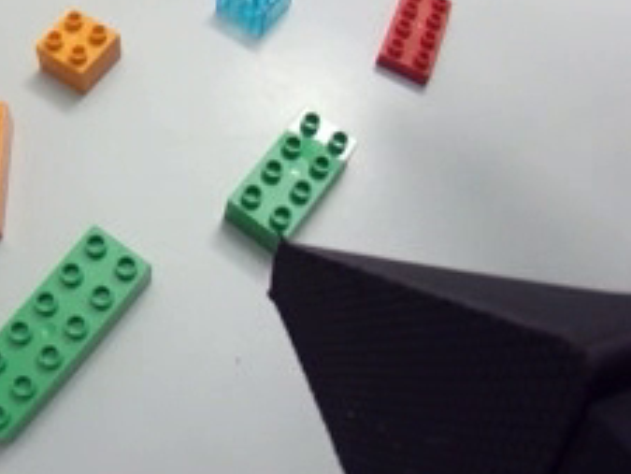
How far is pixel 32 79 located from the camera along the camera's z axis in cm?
29.6

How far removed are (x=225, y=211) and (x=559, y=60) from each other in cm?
23.9

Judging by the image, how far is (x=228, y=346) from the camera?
271mm

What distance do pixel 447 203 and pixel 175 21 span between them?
17.6 centimetres

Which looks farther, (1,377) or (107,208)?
(107,208)

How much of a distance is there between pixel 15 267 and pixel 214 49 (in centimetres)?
15.5

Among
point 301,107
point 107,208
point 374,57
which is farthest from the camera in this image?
point 374,57

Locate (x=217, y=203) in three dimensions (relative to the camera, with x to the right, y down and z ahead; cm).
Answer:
(-4.6, -1.6, 29.4)

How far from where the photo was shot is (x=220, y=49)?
327mm

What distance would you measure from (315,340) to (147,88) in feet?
0.784

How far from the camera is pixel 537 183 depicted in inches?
13.29

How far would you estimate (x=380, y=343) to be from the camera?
3.46 inches

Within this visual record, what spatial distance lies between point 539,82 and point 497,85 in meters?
0.032

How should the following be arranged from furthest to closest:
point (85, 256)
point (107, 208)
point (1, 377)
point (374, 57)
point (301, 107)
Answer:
point (374, 57), point (301, 107), point (107, 208), point (85, 256), point (1, 377)

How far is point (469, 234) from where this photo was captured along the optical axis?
0.317 m

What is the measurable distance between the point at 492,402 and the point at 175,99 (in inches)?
10.70

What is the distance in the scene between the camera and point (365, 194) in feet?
1.025

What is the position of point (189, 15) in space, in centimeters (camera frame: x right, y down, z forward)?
(-6.7, -12.2, 33.2)

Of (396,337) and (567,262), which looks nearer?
(396,337)

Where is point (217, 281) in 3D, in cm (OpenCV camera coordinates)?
(-4.3, 2.0, 28.0)

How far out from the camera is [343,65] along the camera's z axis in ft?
1.112

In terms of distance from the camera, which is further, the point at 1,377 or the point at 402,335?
the point at 1,377

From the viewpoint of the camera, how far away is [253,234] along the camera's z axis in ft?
0.942
